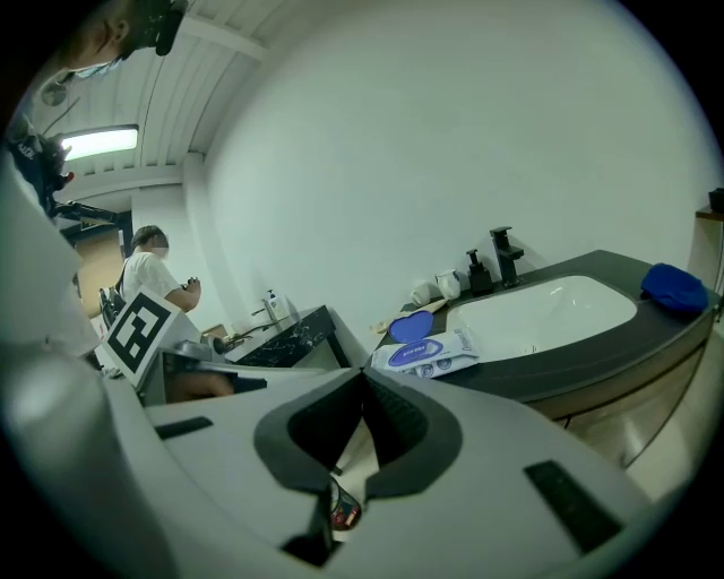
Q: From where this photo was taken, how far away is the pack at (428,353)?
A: 0.289 m
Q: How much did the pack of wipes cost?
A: I can't tell the price of the wipes from the photo.
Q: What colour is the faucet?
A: The faucet is black.
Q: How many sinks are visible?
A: Just one
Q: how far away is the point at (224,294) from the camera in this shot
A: 1.288 m
